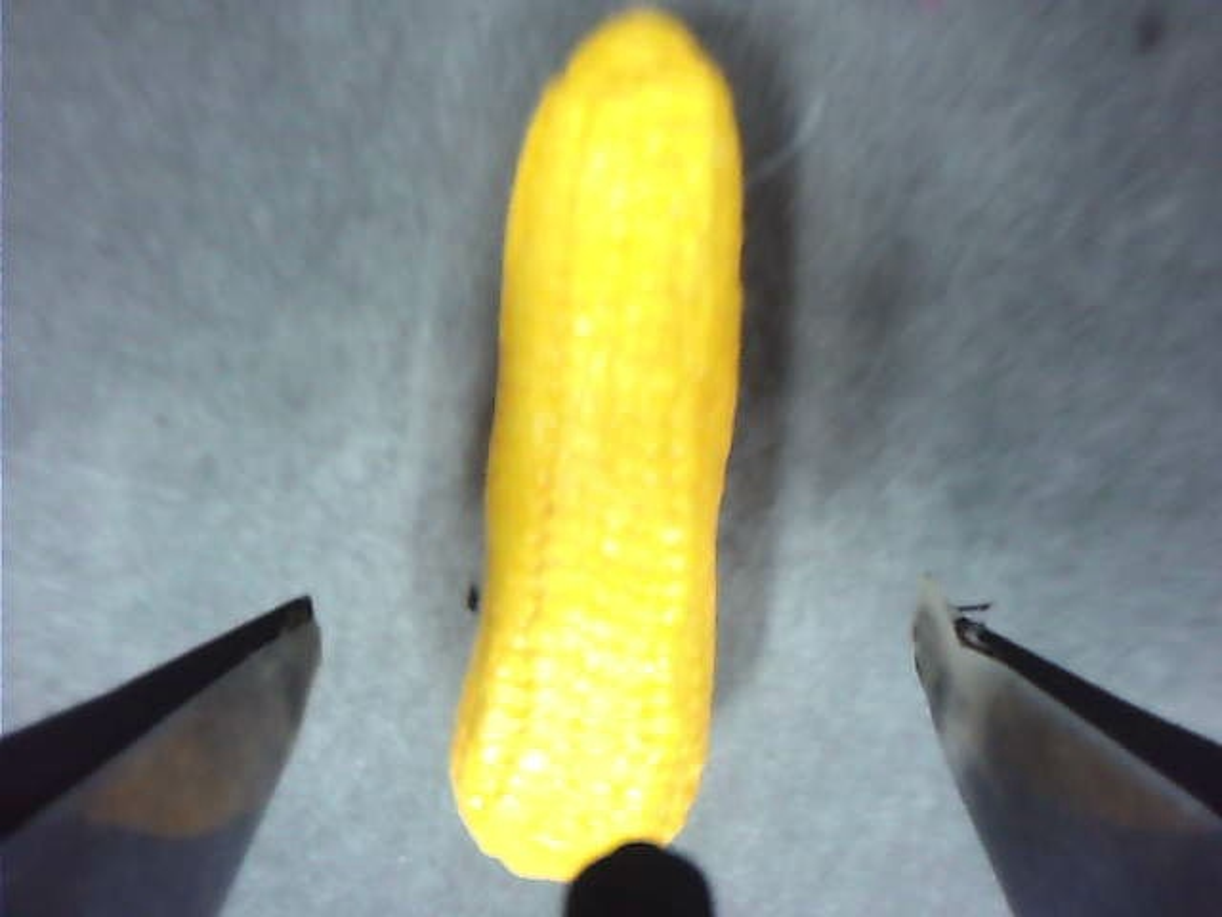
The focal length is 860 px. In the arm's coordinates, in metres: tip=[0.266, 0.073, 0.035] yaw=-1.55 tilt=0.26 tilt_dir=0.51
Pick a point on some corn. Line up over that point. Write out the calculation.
Corn: pixel (602, 478)
Spot straight below the gripper: (625, 621)
Error right in the image ≈ -0.004 m
Error up in the image ≈ 0.023 m
Image right, in the arm's axes = (cos(yaw), sin(yaw)) = (cos(-1.55), sin(-1.55)) = (0.021, -1.000)
Image up, in the arm's axes = (-sin(yaw), cos(yaw)) = (1.000, 0.021)
Move = error right · image right + error up · image up = -0.004 · (0.021, -1.000) + 0.023 · (1.000, 0.021) = (0.023, 0.004) m
New position = tip + move = (0.266, 0.073) + (0.023, 0.004) = (0.289, 0.077) m
Length of the move = √(0.023² + 0.004²) = 0.023 m
Already lined up (within 0.02 m)? 0.023 ≥ 0.02, so no
